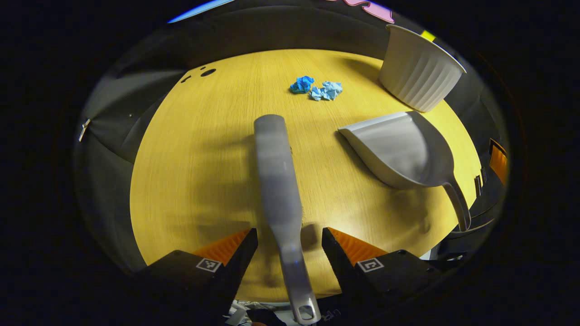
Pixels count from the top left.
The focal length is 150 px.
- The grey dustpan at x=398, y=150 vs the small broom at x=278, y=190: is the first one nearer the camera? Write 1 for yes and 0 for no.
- 0
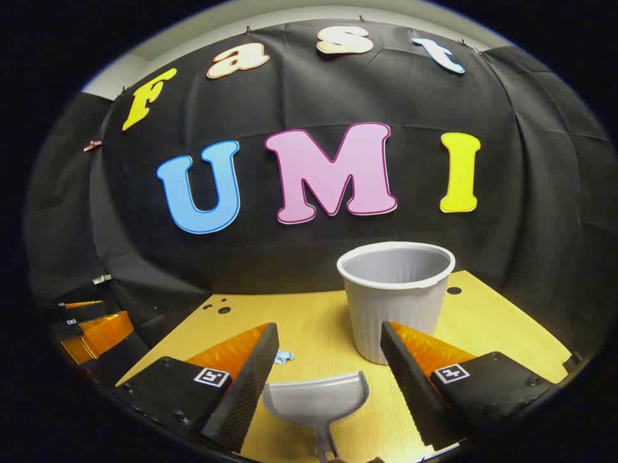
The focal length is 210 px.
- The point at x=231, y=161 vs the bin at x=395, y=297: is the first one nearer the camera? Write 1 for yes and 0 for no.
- 0
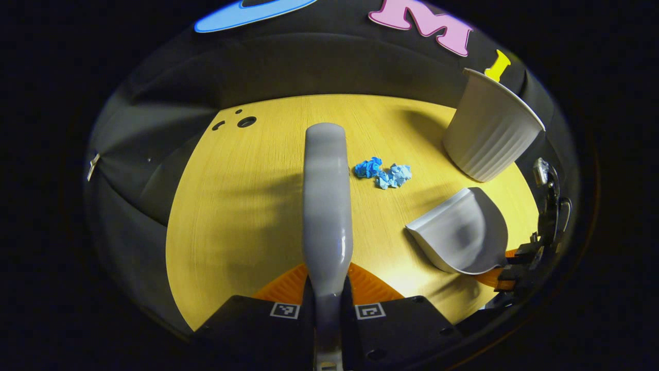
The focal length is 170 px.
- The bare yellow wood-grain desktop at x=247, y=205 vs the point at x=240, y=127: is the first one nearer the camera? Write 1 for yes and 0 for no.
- 1
